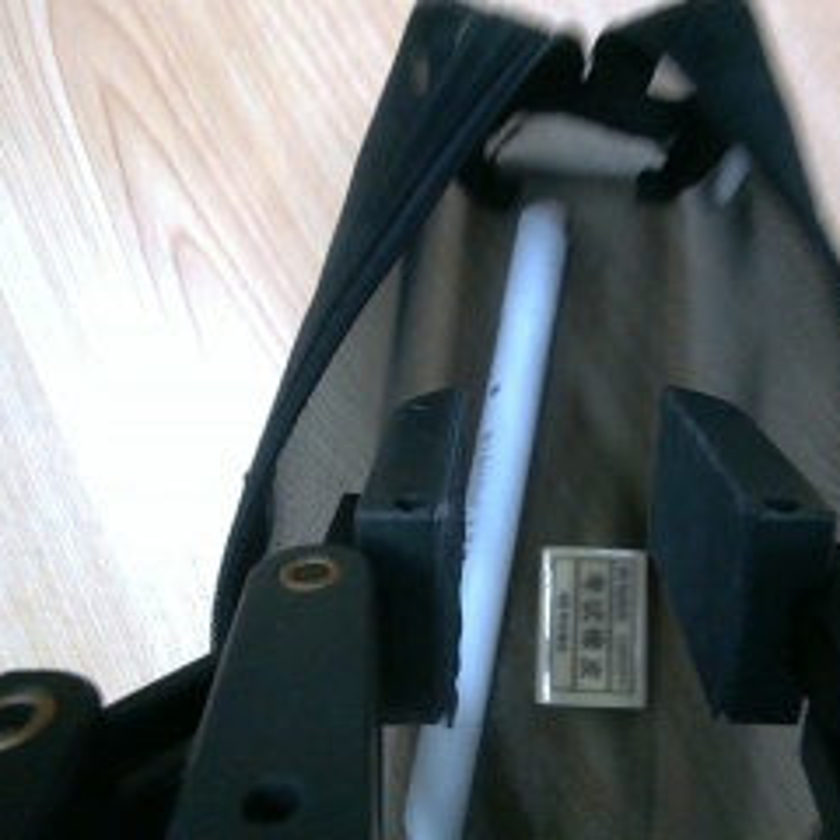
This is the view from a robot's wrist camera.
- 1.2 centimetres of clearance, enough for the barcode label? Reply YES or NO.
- NO
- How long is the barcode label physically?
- Approximately 3.3 centimetres.
